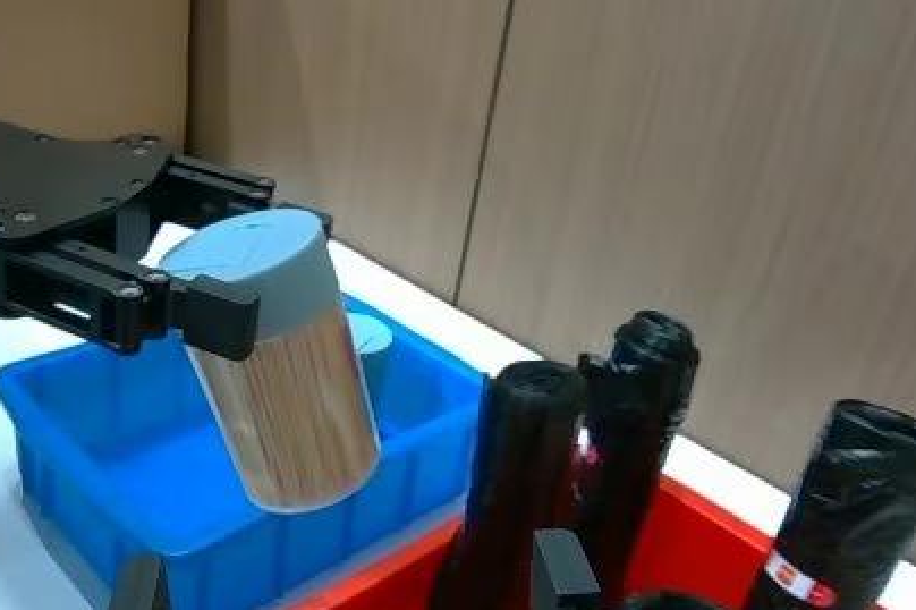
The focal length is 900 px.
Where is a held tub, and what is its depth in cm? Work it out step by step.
Location: (284, 354)
Edge pixels: (235, 218), (324, 507)
Apparent span = sqrt((324 - 235)^2 + (507 - 218)^2) = 302 px
Actual span: about 9.1 cm
Distance from the camera = focal length * actual span / apparent span = 900 * 9.1 / 302 = 27.1 cm
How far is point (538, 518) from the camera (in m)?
0.361
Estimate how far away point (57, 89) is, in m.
0.876
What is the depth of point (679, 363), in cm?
40.5
